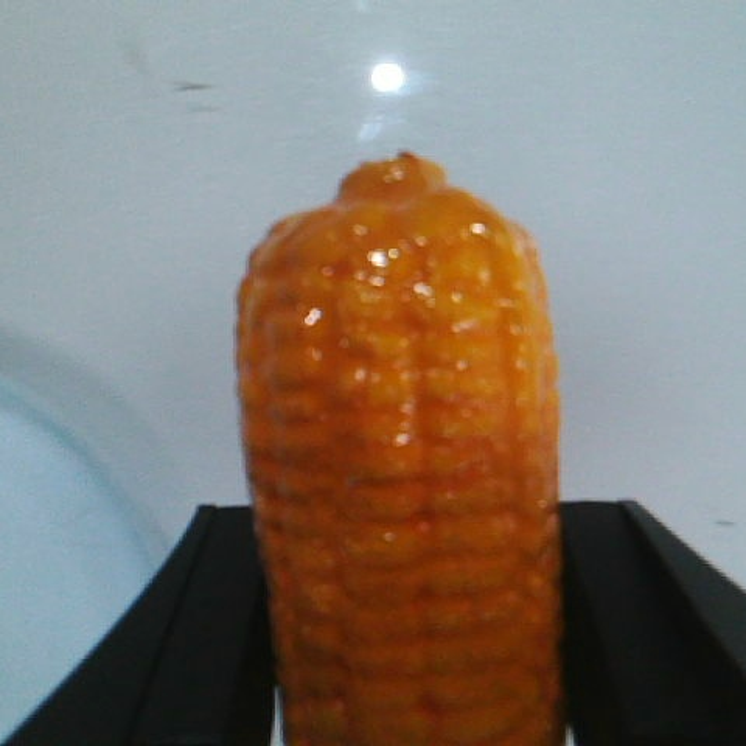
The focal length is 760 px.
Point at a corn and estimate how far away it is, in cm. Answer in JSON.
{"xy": [398, 358], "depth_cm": 8.5}
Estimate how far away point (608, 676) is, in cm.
8.1
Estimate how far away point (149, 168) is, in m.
0.23
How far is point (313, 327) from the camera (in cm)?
8.5
